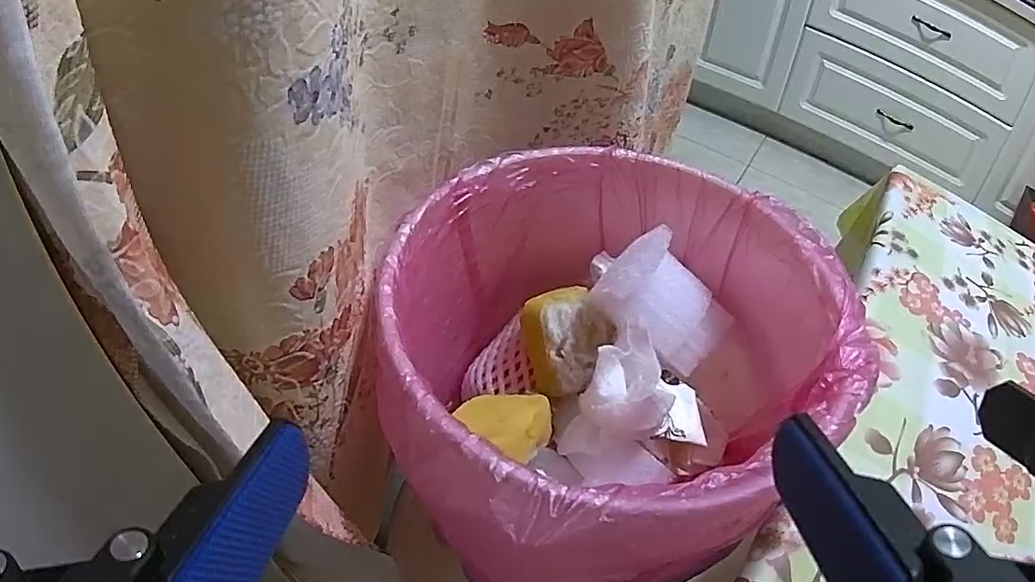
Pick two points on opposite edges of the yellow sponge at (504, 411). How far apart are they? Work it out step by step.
Real size ~ 4.5 cm
Edge pixels: (482, 395), (547, 441)
Size in the image = sqrt((547 - 482)**2 + (441 - 395)**2) = 80 px
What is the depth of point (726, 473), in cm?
19.3
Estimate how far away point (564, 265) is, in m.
0.391
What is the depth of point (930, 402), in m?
0.316
